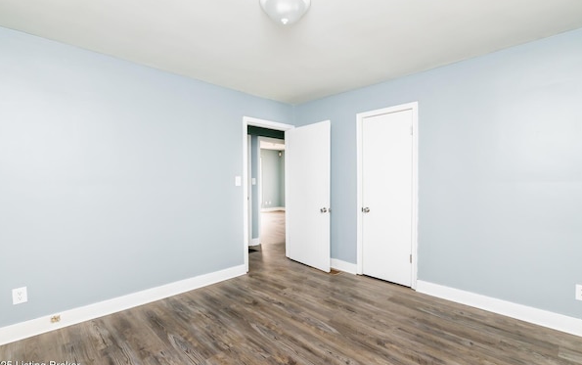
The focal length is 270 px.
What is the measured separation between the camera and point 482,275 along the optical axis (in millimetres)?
2674

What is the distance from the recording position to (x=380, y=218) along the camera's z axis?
3.49m

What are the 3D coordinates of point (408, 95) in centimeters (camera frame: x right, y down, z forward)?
(140, -104, 321)

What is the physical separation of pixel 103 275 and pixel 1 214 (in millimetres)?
929

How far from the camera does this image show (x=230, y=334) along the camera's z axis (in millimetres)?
2263

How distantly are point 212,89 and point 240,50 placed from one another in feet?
3.44

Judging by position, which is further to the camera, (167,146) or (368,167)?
(368,167)

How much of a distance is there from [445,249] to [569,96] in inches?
67.9

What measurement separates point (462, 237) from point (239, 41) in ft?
9.63

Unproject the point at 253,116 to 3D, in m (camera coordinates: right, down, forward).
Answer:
(-0.54, -0.95, 3.90)

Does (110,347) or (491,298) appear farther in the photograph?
(491,298)

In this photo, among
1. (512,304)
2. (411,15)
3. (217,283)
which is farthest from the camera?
(217,283)

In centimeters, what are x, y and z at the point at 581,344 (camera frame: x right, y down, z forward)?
(227, 127, 206)

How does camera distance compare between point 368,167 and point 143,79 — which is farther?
point 368,167

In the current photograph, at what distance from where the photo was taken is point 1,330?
2.12 meters

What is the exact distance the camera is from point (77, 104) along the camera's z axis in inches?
98.1

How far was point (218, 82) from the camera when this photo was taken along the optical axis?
3.40 meters

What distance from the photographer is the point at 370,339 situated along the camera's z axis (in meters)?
2.17

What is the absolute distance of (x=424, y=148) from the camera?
10.1 feet

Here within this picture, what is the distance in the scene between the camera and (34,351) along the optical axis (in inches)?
80.2

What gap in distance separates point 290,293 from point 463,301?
1833mm

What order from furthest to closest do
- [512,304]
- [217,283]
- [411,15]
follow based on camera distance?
[217,283] > [512,304] > [411,15]

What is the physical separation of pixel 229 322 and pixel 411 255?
7.14ft
